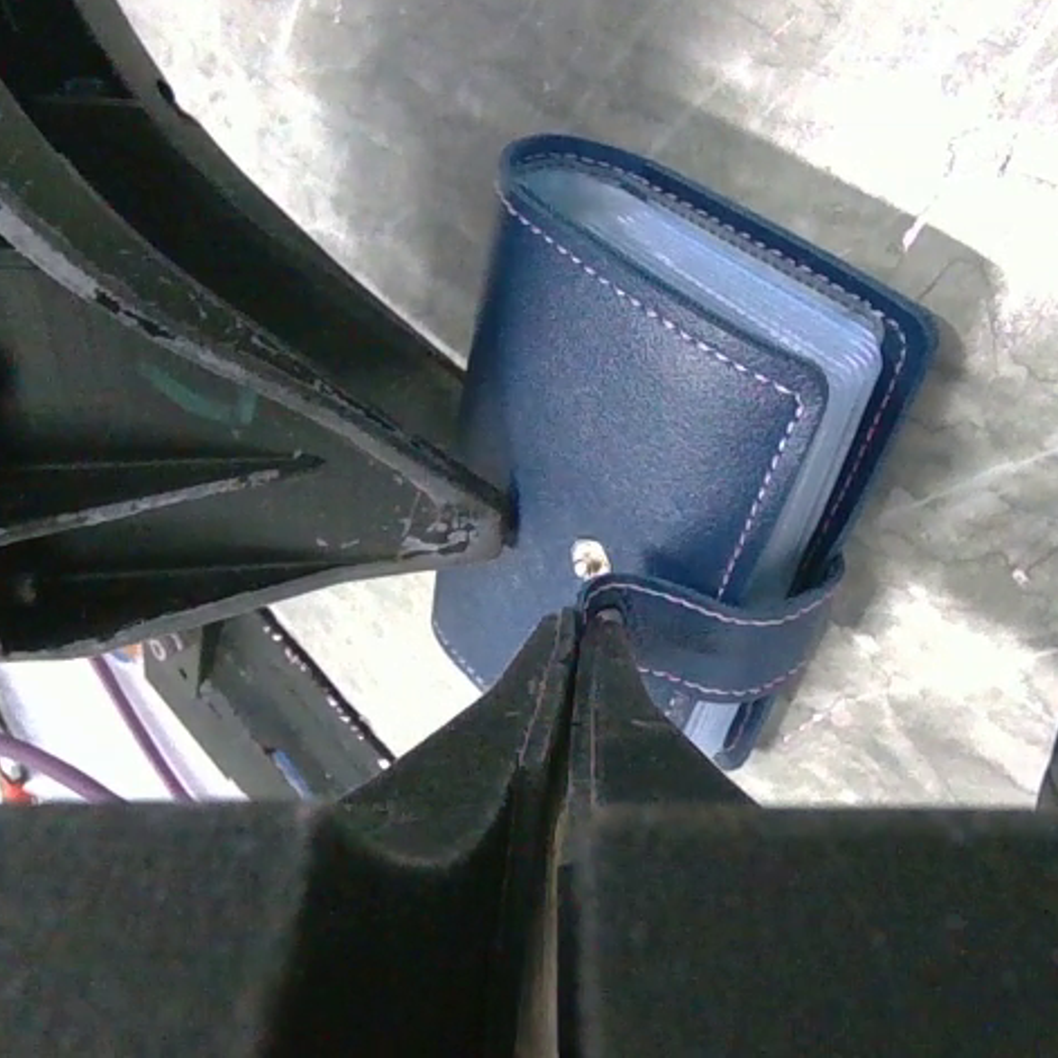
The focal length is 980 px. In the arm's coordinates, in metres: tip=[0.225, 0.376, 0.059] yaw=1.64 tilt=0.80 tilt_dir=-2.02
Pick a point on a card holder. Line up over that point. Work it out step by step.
Card holder: at (695, 362)
Going straight down, the gripper lands at: (626, 607)
Error right in the image ≈ 0.009 m
Error up in the image ≈ 0.042 m
Image right, in the arm's axes = (cos(yaw), sin(yaw)) = (cos(1.64), sin(1.64)) = (-0.069, 0.998)
Image up, in the arm's axes = (-sin(yaw), cos(yaw)) = (-0.998, -0.069)
Move = error right · image right + error up · image up = 0.009 · (-0.069, 0.998) + 0.042 · (-0.998, -0.069) = (-0.043, 0.006) m
New position = tip + move = (0.225, 0.376) + (-0.043, 0.006) = (0.182, 0.382) m
Distance to move = √((-0.043)² + 0.006²) = 0.043 m
Lined up before moving (within 0.02 m)? 0.043 ≥ 0.02, so no
